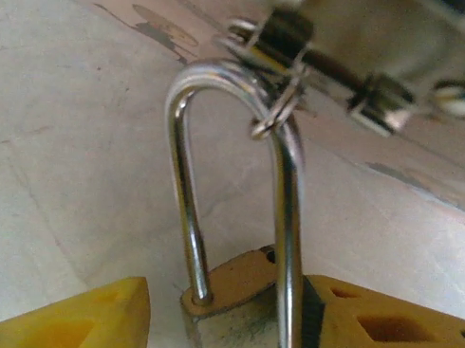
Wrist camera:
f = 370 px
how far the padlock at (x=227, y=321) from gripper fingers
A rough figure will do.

1 centimetre

